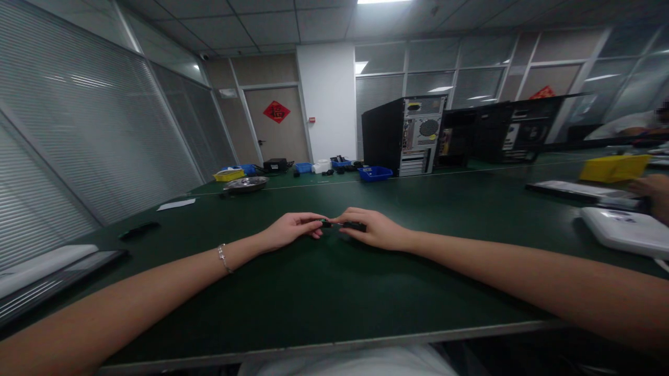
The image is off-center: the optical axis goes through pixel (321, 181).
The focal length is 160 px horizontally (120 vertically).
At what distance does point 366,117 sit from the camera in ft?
3.109

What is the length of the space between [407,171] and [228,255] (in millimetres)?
782

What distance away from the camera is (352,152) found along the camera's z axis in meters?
3.515

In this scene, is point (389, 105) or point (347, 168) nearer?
point (389, 105)

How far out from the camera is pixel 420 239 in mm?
248

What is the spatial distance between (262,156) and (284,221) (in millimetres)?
3766

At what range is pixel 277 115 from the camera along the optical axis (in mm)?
3159

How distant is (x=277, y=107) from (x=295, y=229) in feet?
11.417

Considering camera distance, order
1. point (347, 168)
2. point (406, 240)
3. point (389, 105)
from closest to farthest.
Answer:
point (406, 240) → point (389, 105) → point (347, 168)

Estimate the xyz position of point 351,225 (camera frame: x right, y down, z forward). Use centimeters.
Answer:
(5.9, 11.4, 31.8)

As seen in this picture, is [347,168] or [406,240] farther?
[347,168]

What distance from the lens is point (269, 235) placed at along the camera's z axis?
0.279 m

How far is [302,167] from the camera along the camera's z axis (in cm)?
103.1

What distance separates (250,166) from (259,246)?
1.056 m

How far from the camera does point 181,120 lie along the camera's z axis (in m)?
2.998

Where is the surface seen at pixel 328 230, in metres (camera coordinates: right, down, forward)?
(0.014, 0.136, 0.337)

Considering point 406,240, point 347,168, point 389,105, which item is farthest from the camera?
point 347,168

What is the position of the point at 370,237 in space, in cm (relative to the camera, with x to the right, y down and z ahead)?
(8.3, 12.6, 27.3)

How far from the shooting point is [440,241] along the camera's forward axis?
0.235m

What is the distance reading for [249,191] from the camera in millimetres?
726

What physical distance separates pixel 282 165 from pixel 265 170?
0.123m

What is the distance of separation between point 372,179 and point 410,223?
0.337 meters
